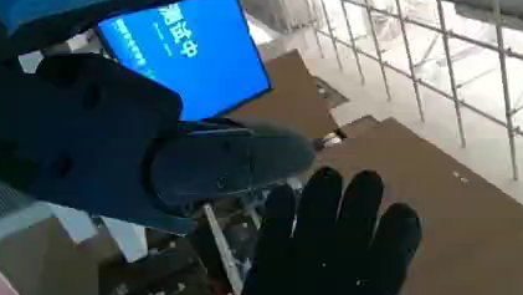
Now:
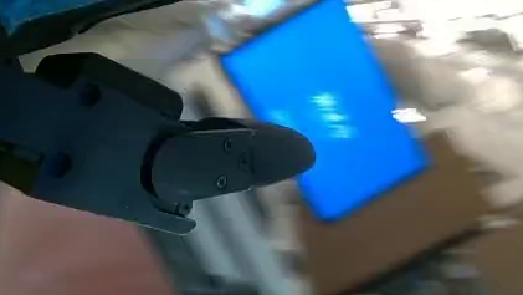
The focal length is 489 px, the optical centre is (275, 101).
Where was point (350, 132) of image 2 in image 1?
[200, 51]
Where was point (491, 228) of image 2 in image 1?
[330, 145]
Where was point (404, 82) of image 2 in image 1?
[264, 2]
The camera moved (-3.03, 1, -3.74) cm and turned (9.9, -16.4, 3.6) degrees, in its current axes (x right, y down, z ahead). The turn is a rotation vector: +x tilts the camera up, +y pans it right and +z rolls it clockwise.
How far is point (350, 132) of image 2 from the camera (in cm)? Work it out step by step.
Match in image 1: (200, 51)
Lens distortion: small
With the camera's turn undone = (200, 51) rotated by (-9.9, 16.4, -3.6) degrees = (341, 137)
Shift in x = 341 - 350 = -9 px, too small to triangulate
Estimated depth ≈ 131.2 cm
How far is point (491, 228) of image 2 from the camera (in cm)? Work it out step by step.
Match in image 1: (330, 145)
Lens distortion: small
With the camera's turn undone = (330, 145) rotated by (-9.9, 16.4, -3.6) degrees = (491, 231)
Shift in y = 231 - 228 = 3 px, too small to triangulate
Estimated depth ≈ 373.1 cm
